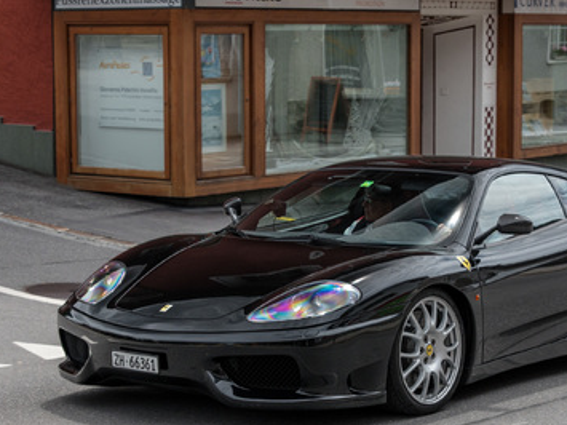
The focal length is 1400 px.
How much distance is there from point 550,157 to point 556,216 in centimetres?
1312

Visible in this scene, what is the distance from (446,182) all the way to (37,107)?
10.1 meters

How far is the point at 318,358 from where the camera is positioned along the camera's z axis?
669 centimetres

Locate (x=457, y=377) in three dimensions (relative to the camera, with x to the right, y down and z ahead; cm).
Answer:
(93, 88, 739)

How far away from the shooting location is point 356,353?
22.3ft

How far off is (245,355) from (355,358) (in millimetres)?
541

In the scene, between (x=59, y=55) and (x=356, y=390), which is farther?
(x=59, y=55)

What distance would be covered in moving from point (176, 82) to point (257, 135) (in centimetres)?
139

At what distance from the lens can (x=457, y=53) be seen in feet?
66.2

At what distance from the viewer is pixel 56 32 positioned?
54.4 feet

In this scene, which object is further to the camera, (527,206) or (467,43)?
(467,43)

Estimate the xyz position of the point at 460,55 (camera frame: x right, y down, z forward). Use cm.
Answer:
(256, -228, 2012)

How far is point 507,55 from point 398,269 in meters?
13.5

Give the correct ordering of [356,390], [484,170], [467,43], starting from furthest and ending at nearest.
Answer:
[467,43] > [484,170] > [356,390]

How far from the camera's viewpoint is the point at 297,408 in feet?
22.0

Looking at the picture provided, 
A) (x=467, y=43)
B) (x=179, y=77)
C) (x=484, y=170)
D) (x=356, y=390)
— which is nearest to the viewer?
(x=356, y=390)

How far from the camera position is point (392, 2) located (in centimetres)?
1793

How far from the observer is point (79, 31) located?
16.5m

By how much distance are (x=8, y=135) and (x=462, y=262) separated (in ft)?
36.4

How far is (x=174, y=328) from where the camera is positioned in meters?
6.86

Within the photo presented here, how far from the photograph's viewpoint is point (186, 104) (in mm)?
15582

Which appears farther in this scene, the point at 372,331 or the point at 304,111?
the point at 304,111

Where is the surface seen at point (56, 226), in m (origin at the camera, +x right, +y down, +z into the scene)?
(-2.30, 0.14, 14.31)
